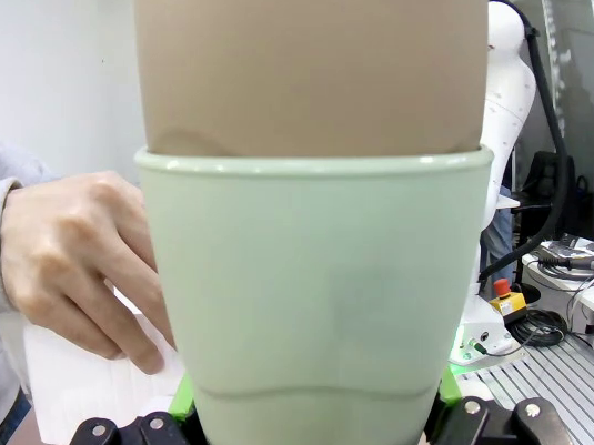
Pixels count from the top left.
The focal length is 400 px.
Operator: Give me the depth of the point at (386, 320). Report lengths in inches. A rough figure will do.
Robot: 3in.
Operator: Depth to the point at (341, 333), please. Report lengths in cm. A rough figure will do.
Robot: Looks like 7cm.
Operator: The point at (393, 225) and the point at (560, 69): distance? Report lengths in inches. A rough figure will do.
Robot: Looks like 152in.
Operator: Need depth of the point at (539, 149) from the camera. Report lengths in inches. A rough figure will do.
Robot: 132in from the camera.
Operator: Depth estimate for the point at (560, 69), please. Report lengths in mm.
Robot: About 2836mm from the camera.
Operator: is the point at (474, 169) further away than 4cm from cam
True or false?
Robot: True
